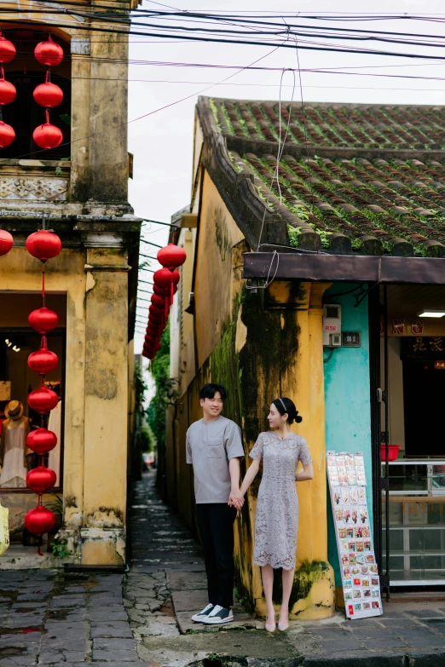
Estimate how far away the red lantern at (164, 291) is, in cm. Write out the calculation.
Edges: (152, 288), (176, 290)
Actual span ~ 37.8 cm
Span in the image = sqrt((176 - 152)**2 + (290 - 288)**2) = 24 px
Focal length ~ 750 px
Depth = focal length * actual span / span in the image = 750 * 37.8 / 24 = 1181.2 cm
